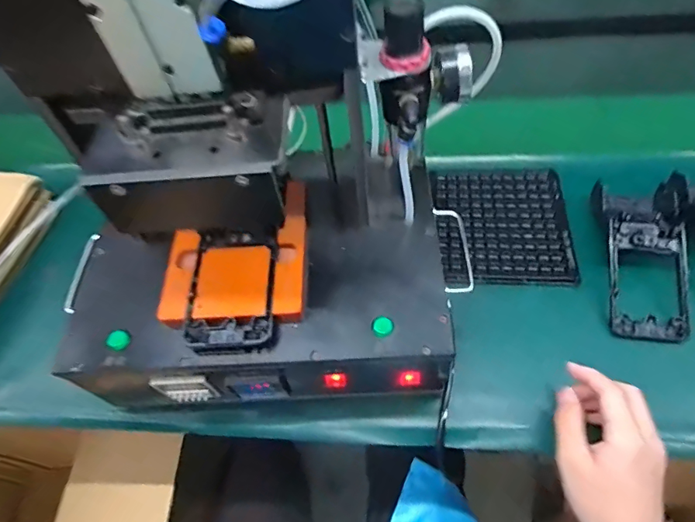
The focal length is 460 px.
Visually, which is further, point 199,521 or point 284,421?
point 199,521

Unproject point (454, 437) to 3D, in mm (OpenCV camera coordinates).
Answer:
(100, 165, 429)

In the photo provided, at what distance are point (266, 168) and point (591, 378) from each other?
314mm

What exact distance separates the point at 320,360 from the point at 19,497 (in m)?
0.852

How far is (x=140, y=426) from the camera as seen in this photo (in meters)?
0.458

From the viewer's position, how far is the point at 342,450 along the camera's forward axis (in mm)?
1051

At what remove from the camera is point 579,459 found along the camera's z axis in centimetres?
35.9

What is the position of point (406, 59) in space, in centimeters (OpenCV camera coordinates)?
(4.1, -14.1, 31.8)

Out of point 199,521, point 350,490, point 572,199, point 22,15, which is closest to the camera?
point 22,15

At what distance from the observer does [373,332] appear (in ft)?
1.189

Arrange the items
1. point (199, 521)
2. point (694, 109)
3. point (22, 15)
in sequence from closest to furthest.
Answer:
point (22, 15) < point (694, 109) < point (199, 521)

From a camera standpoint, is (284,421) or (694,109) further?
(694,109)

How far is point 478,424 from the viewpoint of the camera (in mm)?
443

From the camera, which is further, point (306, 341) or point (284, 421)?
point (284, 421)

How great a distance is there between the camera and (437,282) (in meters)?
0.391

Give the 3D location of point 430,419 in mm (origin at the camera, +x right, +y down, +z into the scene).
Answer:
(79, 149, 432)

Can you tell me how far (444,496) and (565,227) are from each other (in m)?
0.354

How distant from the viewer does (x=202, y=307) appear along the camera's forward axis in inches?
14.91

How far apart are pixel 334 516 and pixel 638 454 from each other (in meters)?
0.826

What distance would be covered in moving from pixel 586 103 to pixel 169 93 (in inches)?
25.11

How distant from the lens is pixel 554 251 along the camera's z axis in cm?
51.5

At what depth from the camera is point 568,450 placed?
0.365 metres

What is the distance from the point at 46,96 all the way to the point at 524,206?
48.6cm
